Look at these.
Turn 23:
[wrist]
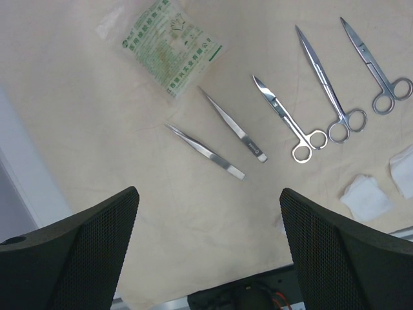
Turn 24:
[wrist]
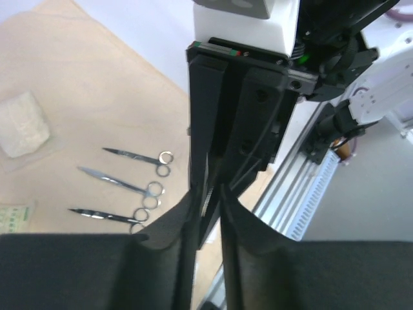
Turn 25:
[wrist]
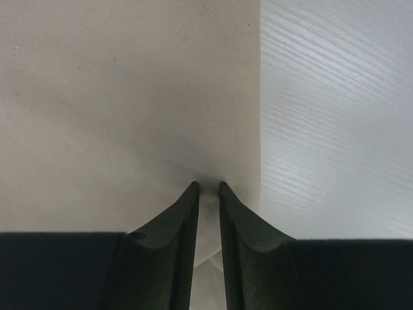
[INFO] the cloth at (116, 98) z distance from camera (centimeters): 16.1
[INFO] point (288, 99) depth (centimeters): 18.0
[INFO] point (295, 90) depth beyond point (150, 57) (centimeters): 2.4
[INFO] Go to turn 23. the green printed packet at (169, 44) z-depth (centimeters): 26.3
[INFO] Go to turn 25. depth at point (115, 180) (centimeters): 17.4
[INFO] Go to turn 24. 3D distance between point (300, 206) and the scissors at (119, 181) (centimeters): 41.2
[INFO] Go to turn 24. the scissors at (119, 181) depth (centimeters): 46.5
